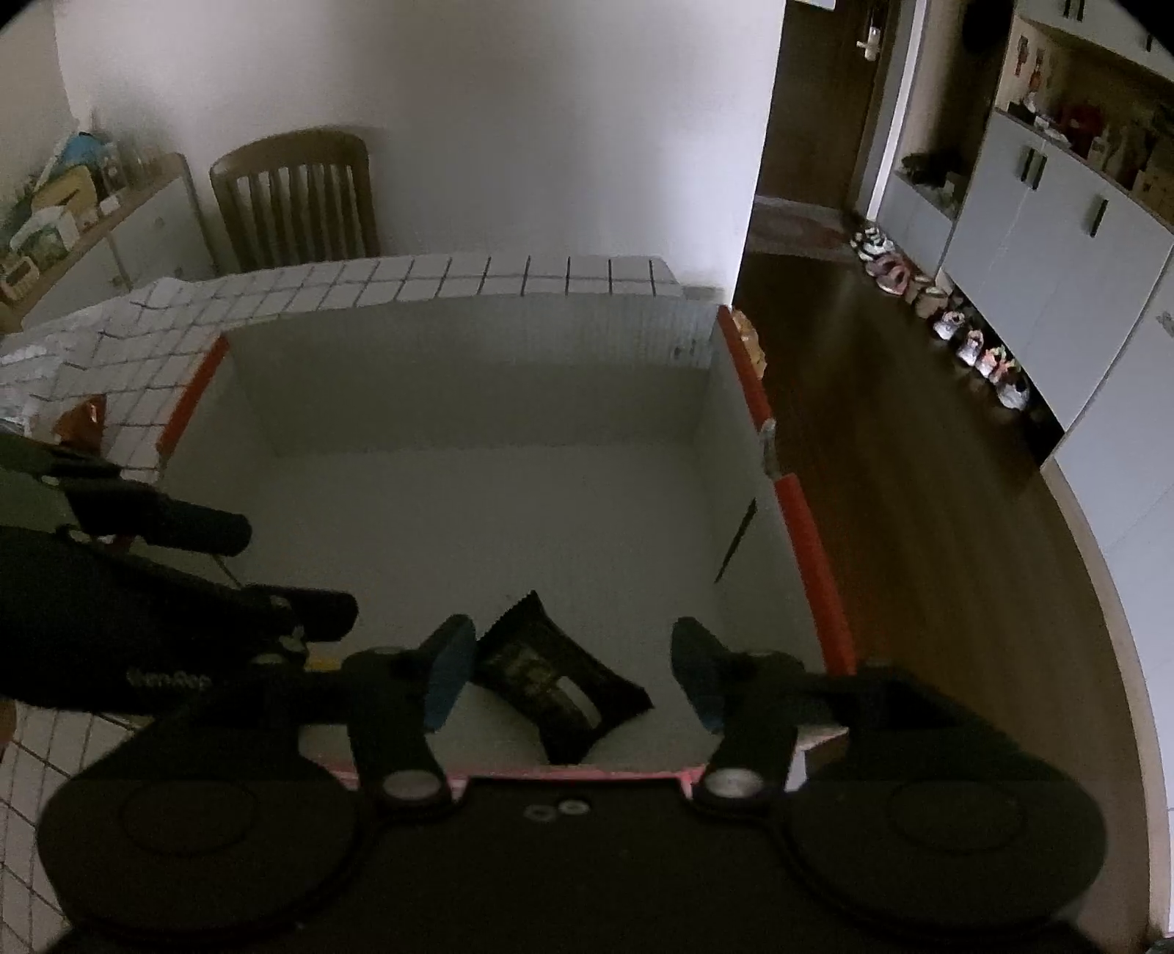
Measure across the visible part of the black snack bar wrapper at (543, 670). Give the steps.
Actual span: about 7.0 cm
Endpoints: (497, 621), (605, 735)
Span in the image = sqrt((605 - 497)^2 + (735 - 621)^2) = 157 px
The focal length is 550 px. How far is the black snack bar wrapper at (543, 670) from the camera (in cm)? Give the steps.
Depth = focal length * actual span / span in the image = 550 * 7.0 / 157 = 24.5 cm
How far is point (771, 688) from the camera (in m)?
0.083
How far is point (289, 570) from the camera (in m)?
0.276
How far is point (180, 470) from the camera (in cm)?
21.1
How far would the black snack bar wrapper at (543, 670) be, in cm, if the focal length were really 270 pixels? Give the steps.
Depth = focal length * actual span / span in the image = 270 * 7.0 / 157 = 12.0 cm
